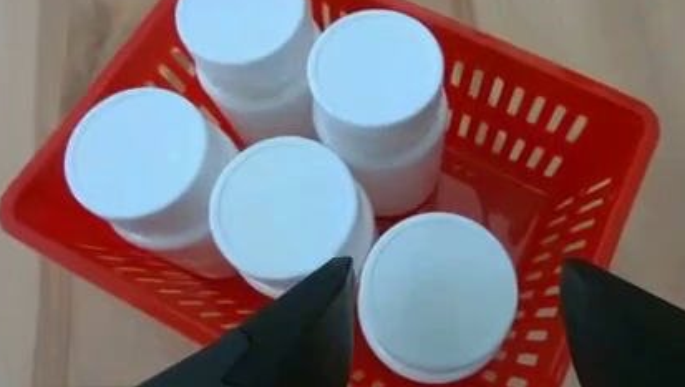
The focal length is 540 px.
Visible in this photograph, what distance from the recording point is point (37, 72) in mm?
241

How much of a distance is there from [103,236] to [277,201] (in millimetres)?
71

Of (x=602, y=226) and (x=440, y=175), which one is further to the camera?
(x=440, y=175)

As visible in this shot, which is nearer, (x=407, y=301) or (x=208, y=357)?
(x=208, y=357)

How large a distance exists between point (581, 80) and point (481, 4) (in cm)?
9.5

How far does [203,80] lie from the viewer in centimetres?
16.1

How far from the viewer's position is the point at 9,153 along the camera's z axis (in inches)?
9.02

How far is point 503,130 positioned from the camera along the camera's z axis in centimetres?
17.8

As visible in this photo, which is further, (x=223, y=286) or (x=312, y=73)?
(x=223, y=286)

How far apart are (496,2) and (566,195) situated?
0.097m

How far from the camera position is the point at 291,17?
14.7 centimetres

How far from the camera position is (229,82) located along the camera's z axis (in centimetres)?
15.4

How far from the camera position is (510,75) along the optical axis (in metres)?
0.157

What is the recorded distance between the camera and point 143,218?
0.444ft

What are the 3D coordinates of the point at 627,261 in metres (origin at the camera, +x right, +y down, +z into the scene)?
(0.104, 0.025, 0.184)

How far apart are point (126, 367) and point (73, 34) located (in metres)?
0.144

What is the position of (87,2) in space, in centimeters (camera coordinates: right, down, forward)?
(-11.1, -8.4, 25.0)
